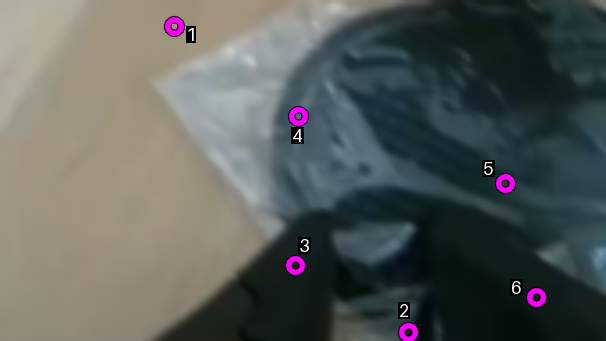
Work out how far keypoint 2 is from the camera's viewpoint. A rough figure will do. about 4 in
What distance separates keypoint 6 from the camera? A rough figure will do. about 3 in
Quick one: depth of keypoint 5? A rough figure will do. about 4 in
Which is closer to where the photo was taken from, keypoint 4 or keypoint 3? keypoint 3
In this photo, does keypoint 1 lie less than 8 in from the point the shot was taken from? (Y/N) Y
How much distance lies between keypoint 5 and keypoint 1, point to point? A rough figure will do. about 3 in
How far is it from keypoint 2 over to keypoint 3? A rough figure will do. about 1 in
